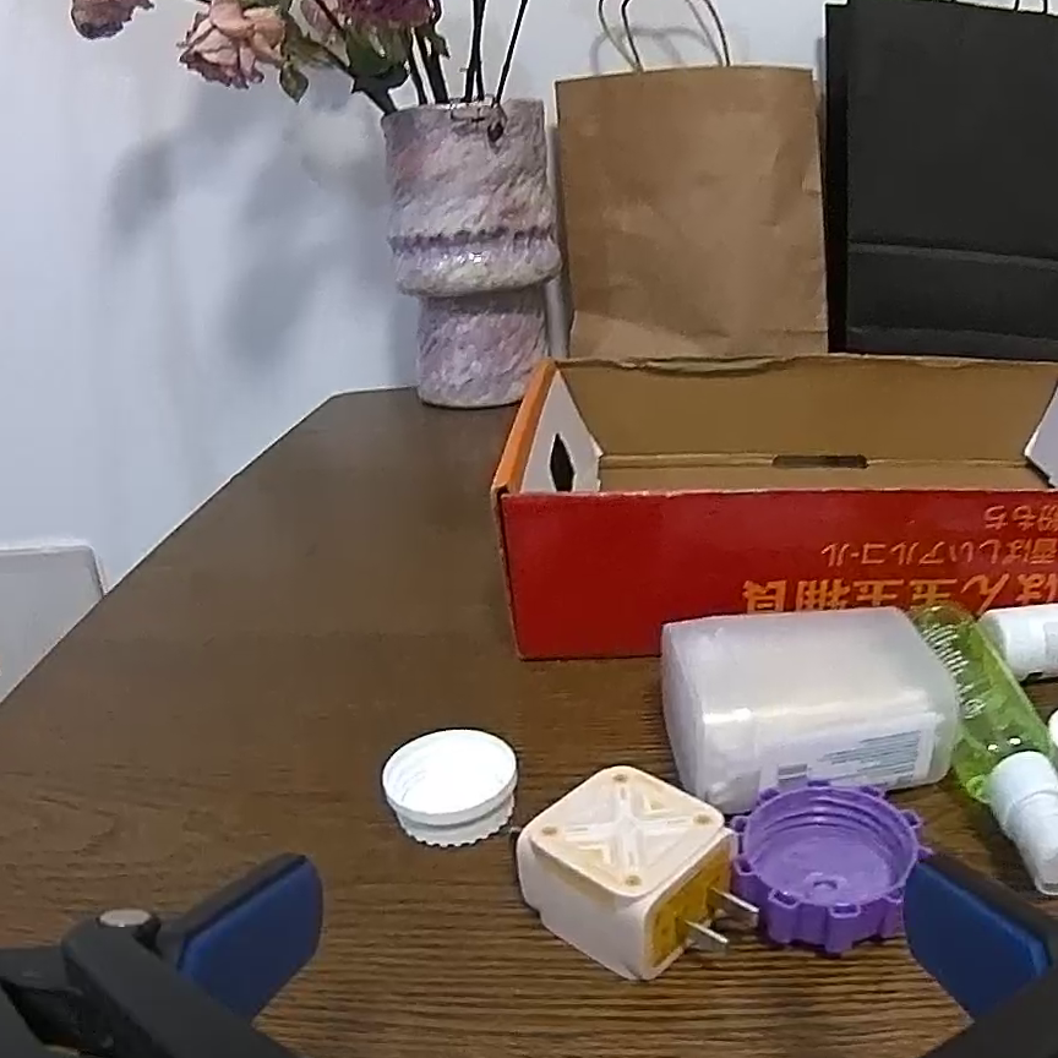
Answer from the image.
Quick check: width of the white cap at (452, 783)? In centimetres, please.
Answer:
That'd be about 4.1 centimetres.
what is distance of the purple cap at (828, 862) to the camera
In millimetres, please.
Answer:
The depth is 237 millimetres.
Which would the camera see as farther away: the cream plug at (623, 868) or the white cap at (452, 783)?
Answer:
That would be the white cap.
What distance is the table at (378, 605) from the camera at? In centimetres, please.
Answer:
Its depth is about 41.4 centimetres.
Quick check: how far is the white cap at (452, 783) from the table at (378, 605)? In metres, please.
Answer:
roughly 0.166 metres
